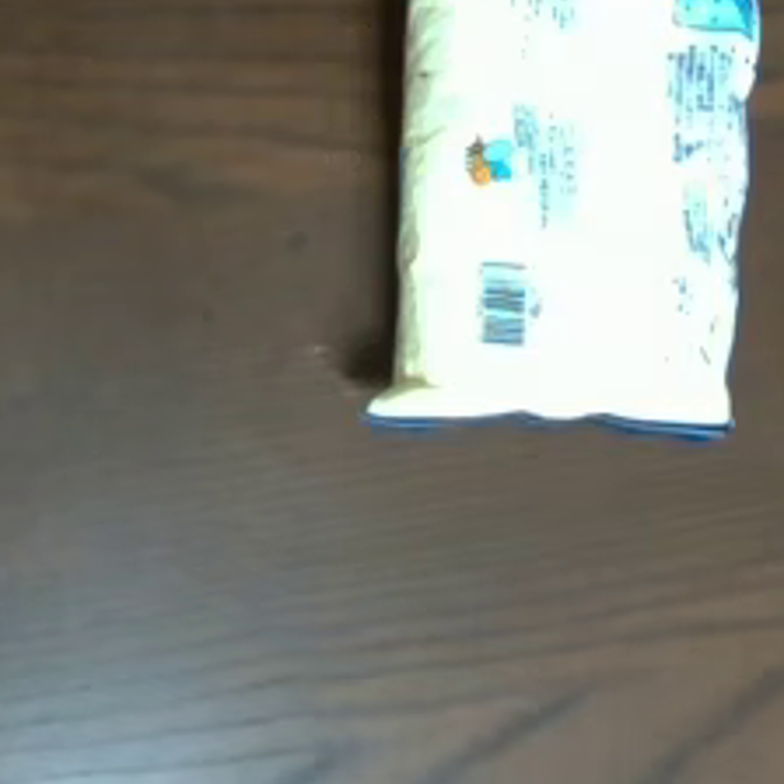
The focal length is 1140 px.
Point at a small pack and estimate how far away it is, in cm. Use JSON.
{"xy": [582, 1], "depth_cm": 35.1}
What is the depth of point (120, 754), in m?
0.349
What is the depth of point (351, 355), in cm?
37.7
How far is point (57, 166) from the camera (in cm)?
35.8
